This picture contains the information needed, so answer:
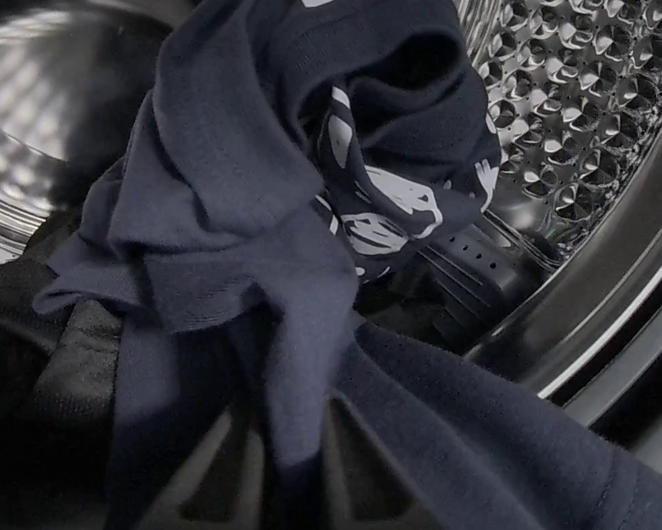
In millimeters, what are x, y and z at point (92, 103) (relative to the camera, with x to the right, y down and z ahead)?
(-149, -98, 172)

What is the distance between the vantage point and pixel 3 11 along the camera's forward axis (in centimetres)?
10.4

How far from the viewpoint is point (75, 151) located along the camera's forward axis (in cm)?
19.3

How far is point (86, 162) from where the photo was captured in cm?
20.1

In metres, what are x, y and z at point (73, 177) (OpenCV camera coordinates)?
(-0.183, -0.057, 0.204)

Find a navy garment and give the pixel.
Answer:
(242, 199)

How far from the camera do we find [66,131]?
0.179 metres

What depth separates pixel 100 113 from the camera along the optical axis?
179 millimetres

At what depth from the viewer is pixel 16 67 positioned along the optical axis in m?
0.132

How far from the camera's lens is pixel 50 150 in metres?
0.184

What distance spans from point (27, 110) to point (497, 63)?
13.90 inches

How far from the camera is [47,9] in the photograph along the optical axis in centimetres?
11.6
